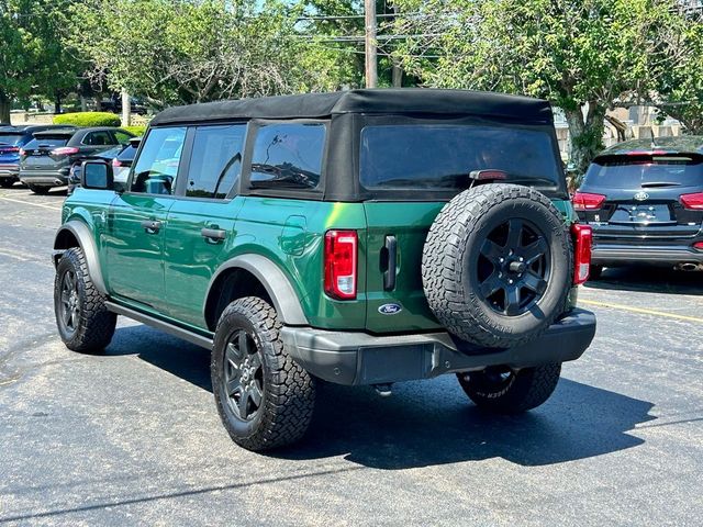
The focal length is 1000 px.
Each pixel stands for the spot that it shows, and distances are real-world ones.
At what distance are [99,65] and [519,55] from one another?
1992cm

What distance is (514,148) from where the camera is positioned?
220 inches

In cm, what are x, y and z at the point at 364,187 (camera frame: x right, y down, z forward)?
(6, -38, 497)

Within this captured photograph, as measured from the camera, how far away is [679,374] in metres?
7.19

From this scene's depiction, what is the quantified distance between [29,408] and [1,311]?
3503mm

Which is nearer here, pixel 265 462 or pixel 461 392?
pixel 265 462

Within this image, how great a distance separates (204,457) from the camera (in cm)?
527

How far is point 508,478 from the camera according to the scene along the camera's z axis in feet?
16.5

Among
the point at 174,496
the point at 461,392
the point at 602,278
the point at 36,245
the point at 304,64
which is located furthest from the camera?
the point at 304,64

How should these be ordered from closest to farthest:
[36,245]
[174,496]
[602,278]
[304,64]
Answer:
[174,496] < [602,278] < [36,245] < [304,64]

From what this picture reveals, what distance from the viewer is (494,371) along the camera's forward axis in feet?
19.3

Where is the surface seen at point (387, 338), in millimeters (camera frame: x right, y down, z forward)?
(176, 370, 4918)

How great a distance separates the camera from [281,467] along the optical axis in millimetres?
5145

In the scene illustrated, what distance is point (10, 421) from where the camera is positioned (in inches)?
232

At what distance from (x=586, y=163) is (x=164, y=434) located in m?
15.2

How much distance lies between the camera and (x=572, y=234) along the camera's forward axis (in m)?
5.57

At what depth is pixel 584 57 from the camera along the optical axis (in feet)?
55.6

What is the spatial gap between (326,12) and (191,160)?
144 ft

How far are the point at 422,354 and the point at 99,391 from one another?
2.67m

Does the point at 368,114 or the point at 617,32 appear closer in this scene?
the point at 368,114

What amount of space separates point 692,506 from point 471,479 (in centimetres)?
105

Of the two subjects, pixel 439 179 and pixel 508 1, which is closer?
pixel 439 179

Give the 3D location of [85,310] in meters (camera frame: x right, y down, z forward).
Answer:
(-1.96, 0.34, 7.34)
